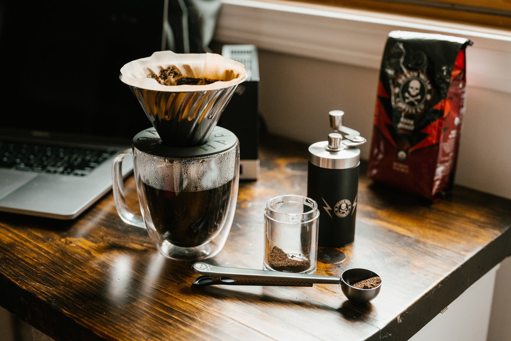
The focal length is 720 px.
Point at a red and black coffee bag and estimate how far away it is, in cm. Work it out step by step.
Position in the image: (419, 113)
Opposite edges: (412, 193), (427, 33)
Apparent span = √((427 - 412)² + (193 - 33)²) = 161 px
Real span ≈ 18.9 cm
Distance from the camera = focal length · real span / apparent span = 720 · 18.9 / 161 = 84.5 cm
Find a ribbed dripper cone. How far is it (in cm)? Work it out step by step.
Position in the image: (184, 112)
Opposite edges: (146, 114), (222, 111)
Apparent span = √((222 - 146)² + (114 - 111)²) = 76 px
Real span ≈ 7.3 cm
Distance from the camera = focal length · real span / apparent span = 720 · 7.3 / 76 = 69.2 cm
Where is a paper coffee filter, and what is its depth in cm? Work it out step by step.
Position in the image: (186, 68)
Opposite edges: (121, 71), (246, 70)
Apparent span = √((246 - 121)² + (71 - 70)²) = 125 px
Real span ≈ 12.6 cm
Distance from the camera = focal length · real span / apparent span = 720 · 12.6 / 125 = 72.6 cm
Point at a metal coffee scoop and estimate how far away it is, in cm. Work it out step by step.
Position in the image: (285, 278)
Opposite edges: (191, 268), (380, 286)
Apparent span = √((380 - 191)² + (286 - 268)²) = 190 px
Real span ≈ 18.2 cm
Distance from the camera = focal length · real span / apparent span = 720 · 18.2 / 190 = 69.0 cm
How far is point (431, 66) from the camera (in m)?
0.82
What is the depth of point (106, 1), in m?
0.97
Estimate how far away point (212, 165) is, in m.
0.71
